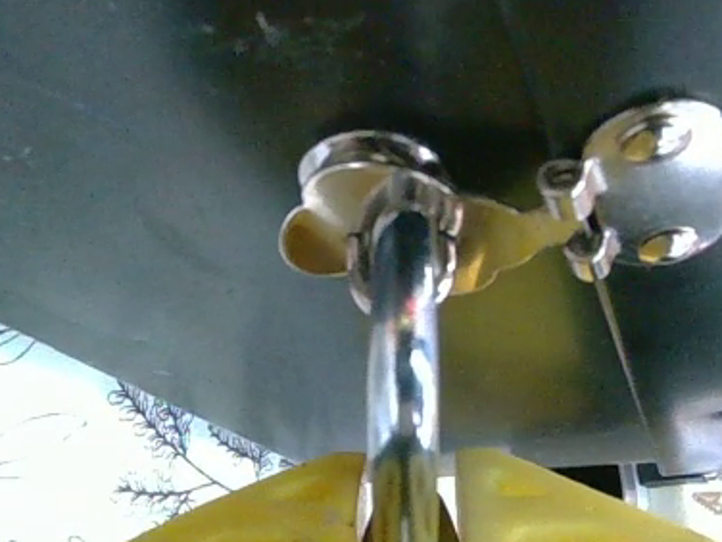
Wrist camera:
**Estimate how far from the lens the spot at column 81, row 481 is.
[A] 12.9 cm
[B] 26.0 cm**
A

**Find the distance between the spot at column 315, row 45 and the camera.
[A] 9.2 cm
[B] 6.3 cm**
B

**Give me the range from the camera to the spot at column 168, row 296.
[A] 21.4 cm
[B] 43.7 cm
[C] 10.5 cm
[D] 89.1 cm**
C

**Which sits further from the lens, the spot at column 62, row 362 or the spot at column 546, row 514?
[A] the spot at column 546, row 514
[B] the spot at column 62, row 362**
B

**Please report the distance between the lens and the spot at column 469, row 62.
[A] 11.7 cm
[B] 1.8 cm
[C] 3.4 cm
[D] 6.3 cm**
D

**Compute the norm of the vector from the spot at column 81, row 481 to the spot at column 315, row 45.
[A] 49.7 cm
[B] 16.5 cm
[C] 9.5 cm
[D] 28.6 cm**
C

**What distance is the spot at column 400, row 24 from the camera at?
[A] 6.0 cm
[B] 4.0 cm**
A

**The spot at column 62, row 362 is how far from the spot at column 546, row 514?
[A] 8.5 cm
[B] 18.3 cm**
A

